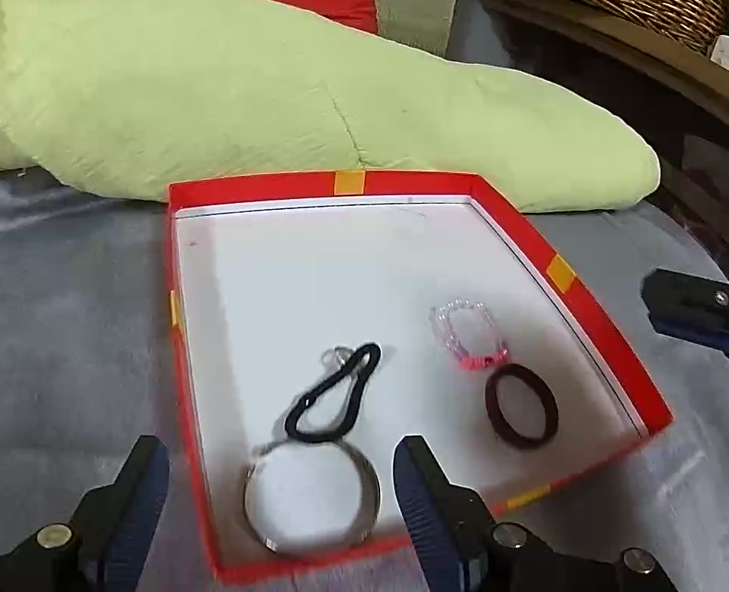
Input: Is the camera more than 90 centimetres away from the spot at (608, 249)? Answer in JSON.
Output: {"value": false}
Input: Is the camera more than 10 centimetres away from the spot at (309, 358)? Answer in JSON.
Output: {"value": true}
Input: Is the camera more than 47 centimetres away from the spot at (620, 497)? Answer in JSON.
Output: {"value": false}
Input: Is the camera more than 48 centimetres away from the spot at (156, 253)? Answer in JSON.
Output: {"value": false}
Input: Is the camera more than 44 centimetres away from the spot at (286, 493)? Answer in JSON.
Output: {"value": false}
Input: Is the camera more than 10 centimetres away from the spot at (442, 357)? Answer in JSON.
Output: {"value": true}
